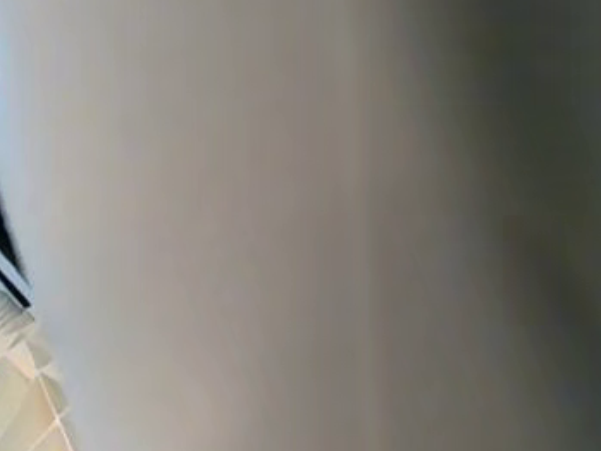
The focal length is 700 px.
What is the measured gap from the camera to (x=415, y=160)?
4.4 centimetres

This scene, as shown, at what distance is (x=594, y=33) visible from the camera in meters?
0.04

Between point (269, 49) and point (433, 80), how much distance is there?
0.01 m

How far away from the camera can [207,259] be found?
0.05m

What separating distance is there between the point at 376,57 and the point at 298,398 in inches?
0.92

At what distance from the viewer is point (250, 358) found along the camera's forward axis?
4.8cm

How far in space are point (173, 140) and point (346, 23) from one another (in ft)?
0.04

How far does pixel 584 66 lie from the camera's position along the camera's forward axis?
4.4 centimetres

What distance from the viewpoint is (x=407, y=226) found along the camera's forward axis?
45mm

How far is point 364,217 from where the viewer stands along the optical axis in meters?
0.04

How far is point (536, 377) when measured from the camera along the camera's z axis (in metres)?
0.05

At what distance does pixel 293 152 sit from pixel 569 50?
18mm

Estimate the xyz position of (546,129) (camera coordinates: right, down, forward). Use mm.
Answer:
(15, -6, 45)

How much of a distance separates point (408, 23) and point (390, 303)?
0.057 feet

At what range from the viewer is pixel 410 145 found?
0.04 m

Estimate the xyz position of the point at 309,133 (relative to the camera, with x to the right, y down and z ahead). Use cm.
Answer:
(0.1, -0.6, 4.4)

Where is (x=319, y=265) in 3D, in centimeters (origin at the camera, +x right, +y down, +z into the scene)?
(0.1, 0.3, 4.5)
